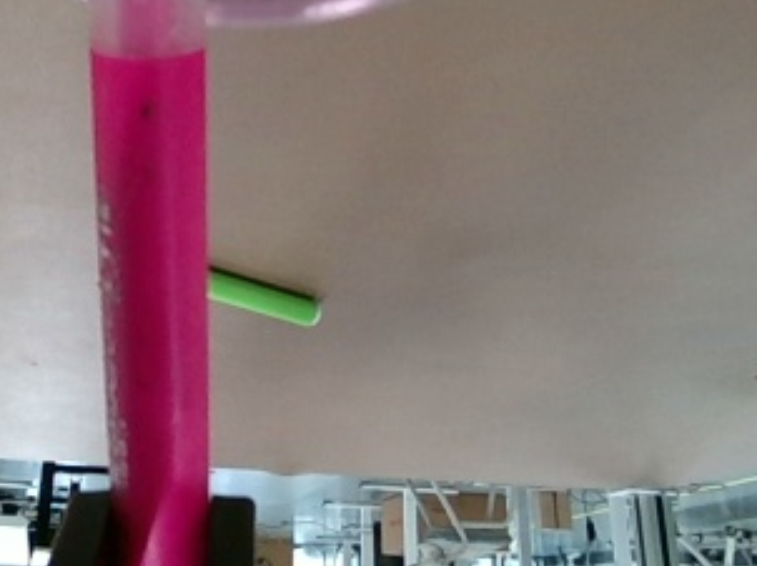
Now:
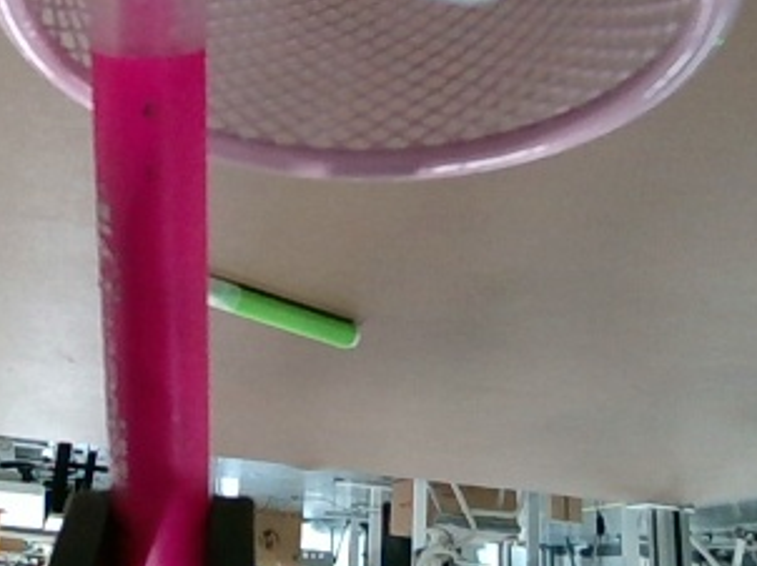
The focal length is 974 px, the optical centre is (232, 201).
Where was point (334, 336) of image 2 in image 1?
[294, 314]
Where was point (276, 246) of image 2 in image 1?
[228, 214]
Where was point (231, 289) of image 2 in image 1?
hidden
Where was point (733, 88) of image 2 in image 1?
out of view
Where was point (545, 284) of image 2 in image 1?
[500, 240]
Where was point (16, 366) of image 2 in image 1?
out of view
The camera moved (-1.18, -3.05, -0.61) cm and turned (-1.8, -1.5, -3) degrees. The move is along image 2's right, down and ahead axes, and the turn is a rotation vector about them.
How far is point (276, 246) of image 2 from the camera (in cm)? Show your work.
Same point in image 1: (228, 214)
Lens distortion: small
Corrected for the turn = (228, 214) rotated by (1.8, 1.5, 3) degrees = (254, 184)
Shift in y = 184 − 246 = -62 px
Pixels from centre = 184 − 201 = -17 px
Depth = (focal length × move down − pixels from centre × move ahead) ÷ shift = (974 × (-3.05) − (-17) × (-0.61)) ÷ (-62) = (-2970.7 − 10.37) ÷ (-62) = -2981.07 ÷ (-62) = 48.1 cm
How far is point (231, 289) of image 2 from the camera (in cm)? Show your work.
Same point in image 1: hidden, so can't triangulate
Depth ≈ 53.6 cm
